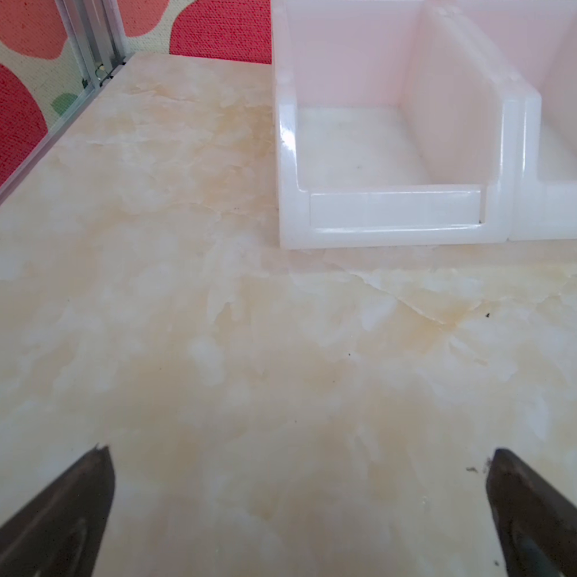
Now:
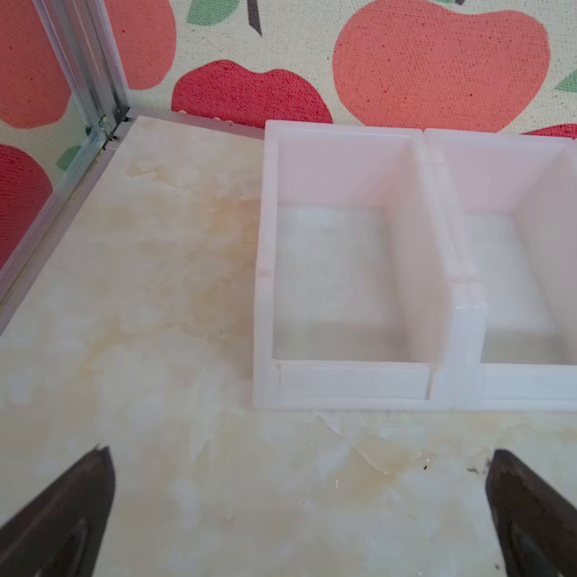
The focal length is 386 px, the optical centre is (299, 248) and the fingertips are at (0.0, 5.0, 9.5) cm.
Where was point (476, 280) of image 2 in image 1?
[520, 82]
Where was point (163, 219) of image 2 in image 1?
[165, 124]
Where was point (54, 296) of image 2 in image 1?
[47, 187]
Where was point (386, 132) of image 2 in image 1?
out of view
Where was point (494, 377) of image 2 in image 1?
[555, 198]
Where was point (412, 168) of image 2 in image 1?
[430, 26]
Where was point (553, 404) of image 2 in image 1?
out of view
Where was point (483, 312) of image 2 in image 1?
[536, 108]
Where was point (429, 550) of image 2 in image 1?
[508, 392]
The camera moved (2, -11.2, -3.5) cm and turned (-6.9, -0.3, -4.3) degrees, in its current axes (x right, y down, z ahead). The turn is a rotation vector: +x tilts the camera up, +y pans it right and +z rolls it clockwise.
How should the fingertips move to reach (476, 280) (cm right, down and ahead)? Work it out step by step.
Same point in image 1: (520, 82)
Lens distortion: small
Corrected for the turn = (520, 82) rotated by (6.9, 0.3, 4.3) degrees = (550, 42)
Parallax in y = 42 - 280 = -238 px
Pixels from centre = 42 - 248 = -206 px
Depth = (focal length * move down - pixels from centre * move ahead) / parallax = (386 * (-11.2) - (-206) * (-3.5)) / (-238) = (-4323.2 - 721) / (-238) = -5044.2 / (-238) = 21.2 cm
Right of the camera = (x - centre x) * depth / focal length = (476 - 299) * 21.2 / 386 = 9.7 cm
Down from the camera = (y - centre y) * depth / focal length = (280 - 248) * 21.2 / 386 = 1.8 cm
Offset = (right, down, depth) - fingertips = (9.7, 1.8, 21.2) - (0.0, 5.0, 9.5) = (9.7, -3.2, 11.7) cm
Between the fingers? no
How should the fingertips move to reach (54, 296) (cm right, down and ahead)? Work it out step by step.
Same point in image 1: (47, 187)
Lens distortion: small
Corrected for the turn = (47, 187) rotated by (6.9, 0.3, 4.3) degrees = (50, 119)
Parallax in y = 119 - 296 = -177 px
Pixels from centre = 119 - 248 = -129 px
Depth = (focal length * move down - pixels from centre * move ahead) / parallax = (386 * (-11.2) - (-129) * (-3.5)) / (-177) = (-4323.2 - 451.5) / (-177) = -4774.7 / (-177) = 27.0 cm
Right of the camera = (x - centre x) * depth / focal length = (54 - 299) * 27.0 / 386 = -17.1 cm
Down from the camera = (y - centre y) * depth / focal length = (296 - 248) * 27.0 / 386 = 3.4 cm
Offset = (right, down, depth) - fingertips = (-17.1, 3.4, 27.0) - (0.0, 5.0, 9.5) = (-17.1, -1.6, 17.5) cm
Between the fingers? no
